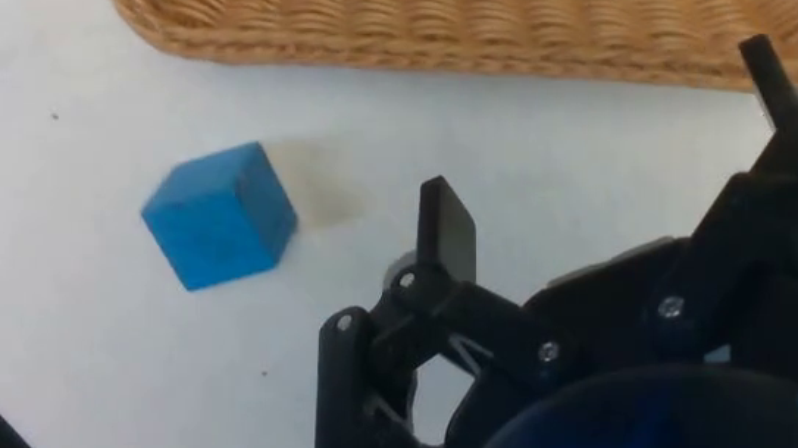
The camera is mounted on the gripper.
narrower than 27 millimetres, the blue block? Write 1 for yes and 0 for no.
0

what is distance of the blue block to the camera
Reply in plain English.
Close to 417 millimetres.

